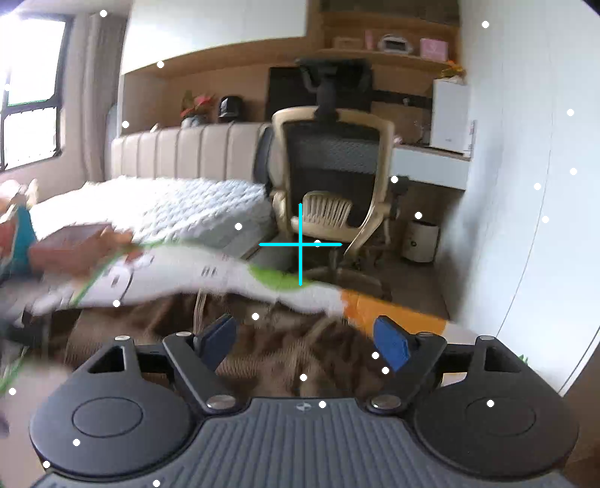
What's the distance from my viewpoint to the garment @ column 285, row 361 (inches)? 11.6 in
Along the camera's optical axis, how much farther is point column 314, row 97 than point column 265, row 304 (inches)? 45.5 in
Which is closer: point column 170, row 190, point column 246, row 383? Point column 246, row 383
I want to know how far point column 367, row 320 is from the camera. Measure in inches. 15.7 in
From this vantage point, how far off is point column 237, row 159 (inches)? 56.8 in
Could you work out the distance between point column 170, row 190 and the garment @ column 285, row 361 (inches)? 49.5 in
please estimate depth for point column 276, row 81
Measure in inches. 63.1 in
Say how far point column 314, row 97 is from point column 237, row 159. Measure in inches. 25.4 in
